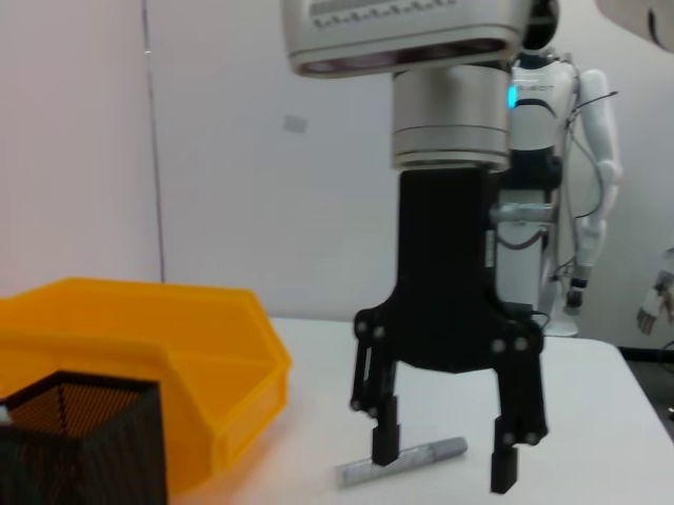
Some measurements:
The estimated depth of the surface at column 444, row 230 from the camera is 30 centimetres.
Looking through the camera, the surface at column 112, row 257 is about 79 centimetres away.
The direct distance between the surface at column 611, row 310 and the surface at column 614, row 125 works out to 91 centimetres.
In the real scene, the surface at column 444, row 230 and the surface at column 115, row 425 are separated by 19 centimetres, point to point.
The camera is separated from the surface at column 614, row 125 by 216 centimetres.
